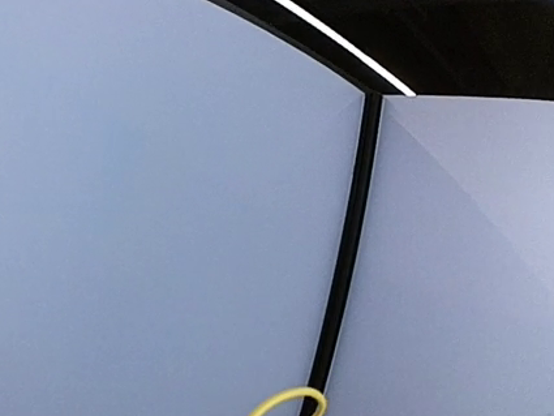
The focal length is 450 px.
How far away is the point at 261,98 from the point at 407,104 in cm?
36.5

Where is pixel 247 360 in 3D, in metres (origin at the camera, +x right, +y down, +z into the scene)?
(-0.051, 0.278, 0.784)

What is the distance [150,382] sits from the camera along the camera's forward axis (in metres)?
0.627

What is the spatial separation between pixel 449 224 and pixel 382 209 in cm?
15.5

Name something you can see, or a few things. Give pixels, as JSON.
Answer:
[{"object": "yellow cable", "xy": [253, 414]}]

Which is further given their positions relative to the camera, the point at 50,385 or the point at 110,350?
the point at 110,350

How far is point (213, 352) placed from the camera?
717 millimetres

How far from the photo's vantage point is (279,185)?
2.587 feet

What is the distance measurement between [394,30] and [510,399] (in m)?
3.007

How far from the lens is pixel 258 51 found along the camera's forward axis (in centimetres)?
71.2

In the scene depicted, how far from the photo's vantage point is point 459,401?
2.484ft

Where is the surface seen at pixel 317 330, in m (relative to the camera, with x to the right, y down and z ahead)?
(0.090, 0.261, 0.938)

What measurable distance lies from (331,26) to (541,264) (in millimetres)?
2479

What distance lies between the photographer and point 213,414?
735 mm

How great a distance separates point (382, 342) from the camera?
2.921 feet

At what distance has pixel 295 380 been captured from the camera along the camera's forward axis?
904 millimetres

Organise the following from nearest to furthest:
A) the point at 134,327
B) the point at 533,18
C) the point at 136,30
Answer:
the point at 136,30
the point at 134,327
the point at 533,18

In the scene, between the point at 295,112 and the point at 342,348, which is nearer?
the point at 295,112
